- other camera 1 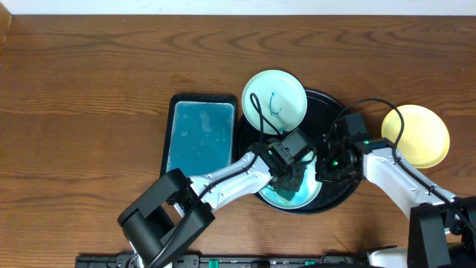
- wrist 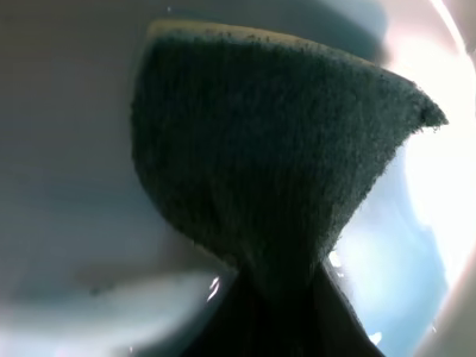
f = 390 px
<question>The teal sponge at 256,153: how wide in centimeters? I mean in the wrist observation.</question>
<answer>approx. 5.5 centimetres</answer>
